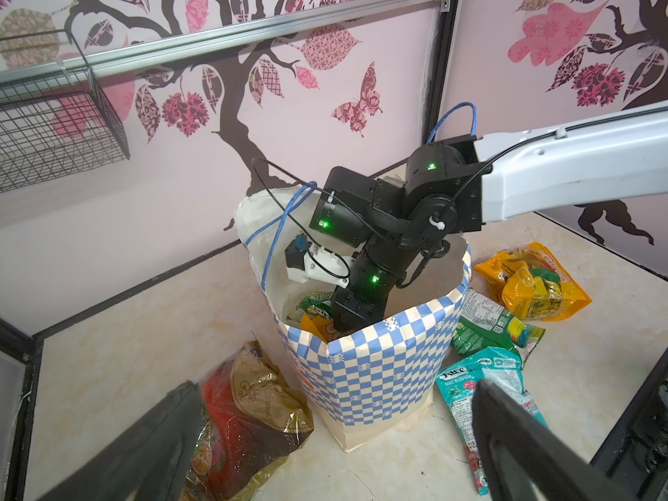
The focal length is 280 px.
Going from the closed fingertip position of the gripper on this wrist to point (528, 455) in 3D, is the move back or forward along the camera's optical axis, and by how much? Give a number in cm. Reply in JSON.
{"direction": "back", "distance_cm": 2.6}

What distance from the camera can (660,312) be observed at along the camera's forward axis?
532 mm

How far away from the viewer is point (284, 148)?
726 mm

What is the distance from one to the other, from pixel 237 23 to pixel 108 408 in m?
0.689

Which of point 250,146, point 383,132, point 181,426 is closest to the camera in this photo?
point 181,426

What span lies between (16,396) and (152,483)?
0.744m

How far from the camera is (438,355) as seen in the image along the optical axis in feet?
1.028

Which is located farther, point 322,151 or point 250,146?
point 322,151

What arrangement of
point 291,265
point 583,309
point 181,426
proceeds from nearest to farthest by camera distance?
point 181,426, point 291,265, point 583,309

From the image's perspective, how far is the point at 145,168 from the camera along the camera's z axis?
22.21 inches

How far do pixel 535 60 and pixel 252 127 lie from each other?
0.687 m

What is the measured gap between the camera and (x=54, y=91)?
0.410 m

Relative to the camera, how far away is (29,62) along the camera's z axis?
0.398 meters

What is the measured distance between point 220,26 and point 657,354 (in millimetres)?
938

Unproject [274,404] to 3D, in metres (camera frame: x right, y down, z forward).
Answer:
(-0.086, 0.207, 0.412)

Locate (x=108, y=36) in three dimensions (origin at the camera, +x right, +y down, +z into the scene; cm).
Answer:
(-36.0, -32.0, 43.0)

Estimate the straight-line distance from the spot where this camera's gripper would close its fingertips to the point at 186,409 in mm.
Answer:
46

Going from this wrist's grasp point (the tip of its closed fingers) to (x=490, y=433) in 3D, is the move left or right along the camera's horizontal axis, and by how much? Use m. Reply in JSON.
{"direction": "right", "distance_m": 0.048}

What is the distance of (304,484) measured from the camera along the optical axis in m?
0.402

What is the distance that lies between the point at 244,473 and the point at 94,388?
343 mm

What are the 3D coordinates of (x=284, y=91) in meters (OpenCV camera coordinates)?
(-0.117, -0.351, 0.647)

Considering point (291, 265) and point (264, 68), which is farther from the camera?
point (264, 68)

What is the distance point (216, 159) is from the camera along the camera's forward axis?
638mm

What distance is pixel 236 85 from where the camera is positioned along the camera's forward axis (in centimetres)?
58.0

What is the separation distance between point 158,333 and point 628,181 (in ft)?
2.347

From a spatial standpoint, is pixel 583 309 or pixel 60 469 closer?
pixel 60 469

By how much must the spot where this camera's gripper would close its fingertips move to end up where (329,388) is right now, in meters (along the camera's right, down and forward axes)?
(-0.004, 0.081, 0.188)
